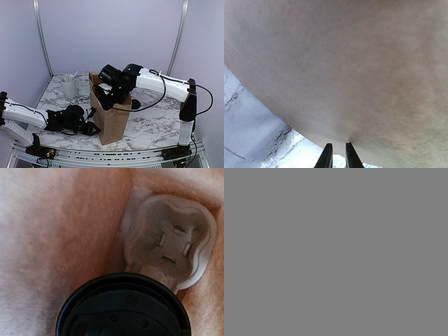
**Find the depth of the round black lid @ <124, 331>. Use centimetres. Answer in a sentence.**
The round black lid @ <124, 331> appears at a camera distance of 8.3 centimetres.

**Using depth, how far is the surface at <81, 331> from the round black lid @ <124, 331> (centimetres)? Answer in a sentence.**
The direct distance between the surface at <81, 331> and the round black lid @ <124, 331> works out to 2.4 centimetres.

**distance from camera to the surface at <64, 314> (centimetres)? Answer in a sentence.**
The camera is separated from the surface at <64, 314> by 9.3 centimetres.

**In this picture, how far from the camera is the surface at <165, 300> (centimetres)? Answer in a sentence.**
Relative to the camera, the surface at <165, 300> sits at a depth of 9.2 centimetres.

**Let me check the distance from the surface at <79, 318> to the surface at <42, 277>. Use centimetres. Answer in a sentence.**
The Euclidean distance from the surface at <79, 318> to the surface at <42, 277> measures 3.6 centimetres.

**What distance is there between the surface at <64, 314> and the surface at <40, 241> (centimetres)? Answer in a sentence.**
The direct distance between the surface at <64, 314> and the surface at <40, 241> works out to 4.5 centimetres.

**Estimate depth: the surface at <42, 277>. Use centimetres. Answer in a sentence.**
Along the camera's viewing axis, the surface at <42, 277> is 10.1 centimetres out.

